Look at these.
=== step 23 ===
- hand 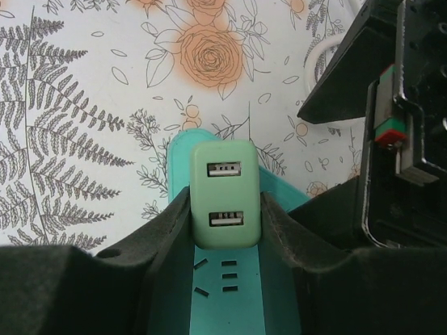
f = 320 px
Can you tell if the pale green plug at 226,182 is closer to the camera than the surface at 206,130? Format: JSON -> {"estimate": true}
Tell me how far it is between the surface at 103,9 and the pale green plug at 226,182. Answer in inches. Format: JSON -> {"estimate_in": 5.4}
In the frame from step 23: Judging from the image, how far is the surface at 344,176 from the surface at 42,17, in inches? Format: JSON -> {"estimate_in": 8.4}
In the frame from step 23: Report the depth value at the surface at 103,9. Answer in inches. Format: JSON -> {"estimate_in": 7.2}
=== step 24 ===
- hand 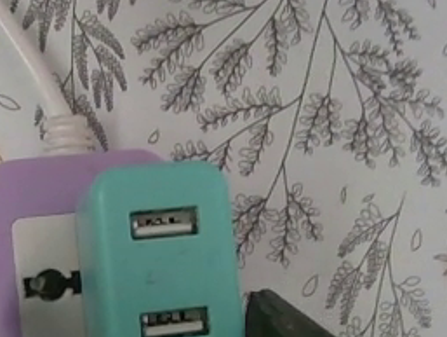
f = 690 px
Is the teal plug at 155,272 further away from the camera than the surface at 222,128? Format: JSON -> {"estimate": false}
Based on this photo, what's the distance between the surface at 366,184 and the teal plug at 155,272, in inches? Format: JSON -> {"estimate_in": 4.5}
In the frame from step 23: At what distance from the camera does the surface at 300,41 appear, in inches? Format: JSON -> {"estimate_in": 8.6}
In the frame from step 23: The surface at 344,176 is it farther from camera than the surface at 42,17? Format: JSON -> {"estimate": true}
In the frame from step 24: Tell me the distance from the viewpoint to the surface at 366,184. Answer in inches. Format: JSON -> {"estimate_in": 8.6}
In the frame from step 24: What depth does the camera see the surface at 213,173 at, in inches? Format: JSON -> {"estimate_in": 5.0}
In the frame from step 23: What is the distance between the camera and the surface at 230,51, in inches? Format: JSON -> {"estimate_in": 8.0}
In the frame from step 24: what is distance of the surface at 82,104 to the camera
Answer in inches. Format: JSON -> {"estimate_in": 7.7}
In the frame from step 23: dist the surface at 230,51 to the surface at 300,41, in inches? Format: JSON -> {"estimate_in": 2.1}
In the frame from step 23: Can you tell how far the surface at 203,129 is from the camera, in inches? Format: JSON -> {"estimate_in": 7.0}
